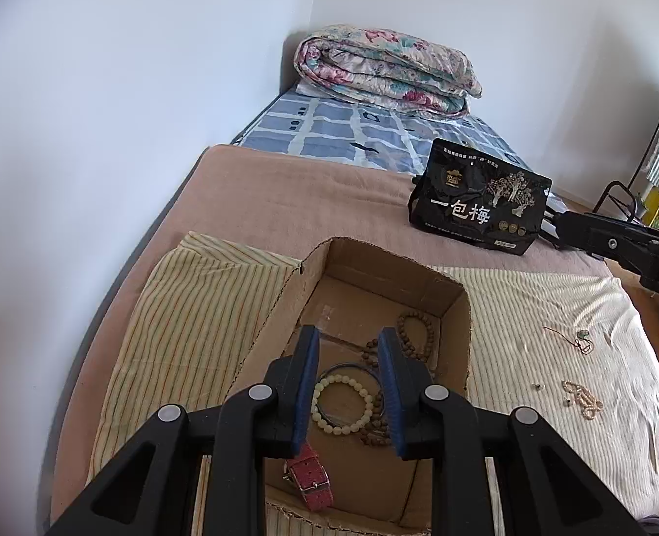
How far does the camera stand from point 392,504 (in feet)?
0.634

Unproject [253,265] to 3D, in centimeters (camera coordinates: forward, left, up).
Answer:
(35.6, 9.2, 0.3)

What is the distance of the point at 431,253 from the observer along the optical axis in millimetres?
436

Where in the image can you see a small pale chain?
(583, 398)

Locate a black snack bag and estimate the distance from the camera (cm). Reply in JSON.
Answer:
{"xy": [480, 203], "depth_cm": 44.3}

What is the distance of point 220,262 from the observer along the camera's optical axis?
350 mm

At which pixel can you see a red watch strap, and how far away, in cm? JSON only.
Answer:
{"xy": [311, 476], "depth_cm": 16.2}

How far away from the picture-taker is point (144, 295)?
0.295 metres

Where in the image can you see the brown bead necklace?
(414, 329)

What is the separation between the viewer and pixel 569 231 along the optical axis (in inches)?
4.85

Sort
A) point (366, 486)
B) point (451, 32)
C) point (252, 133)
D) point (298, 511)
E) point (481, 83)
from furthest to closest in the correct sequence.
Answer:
point (481, 83)
point (451, 32)
point (252, 133)
point (366, 486)
point (298, 511)

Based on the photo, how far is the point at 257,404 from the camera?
0.072m

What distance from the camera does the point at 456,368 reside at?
0.254 m

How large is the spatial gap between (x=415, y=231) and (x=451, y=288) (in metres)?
0.180

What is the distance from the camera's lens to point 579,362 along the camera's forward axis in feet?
1.034

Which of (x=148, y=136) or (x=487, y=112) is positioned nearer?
(x=148, y=136)

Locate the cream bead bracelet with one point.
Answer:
[343,403]

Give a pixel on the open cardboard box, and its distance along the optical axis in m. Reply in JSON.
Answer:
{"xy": [463, 322], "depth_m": 0.282}

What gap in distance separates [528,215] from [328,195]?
353mm

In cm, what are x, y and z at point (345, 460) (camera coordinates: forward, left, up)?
(21.9, -1.2, -16.5)

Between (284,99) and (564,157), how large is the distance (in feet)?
6.047

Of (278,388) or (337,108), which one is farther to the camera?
(337,108)

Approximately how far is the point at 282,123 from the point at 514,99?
1.430 m
